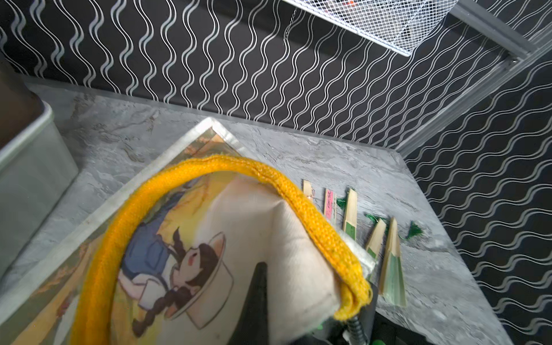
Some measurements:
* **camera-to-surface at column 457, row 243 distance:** 609 millimetres.
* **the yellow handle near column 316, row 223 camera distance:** 94 millimetres.
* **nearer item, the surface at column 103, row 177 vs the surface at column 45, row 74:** The surface at column 103, row 177.
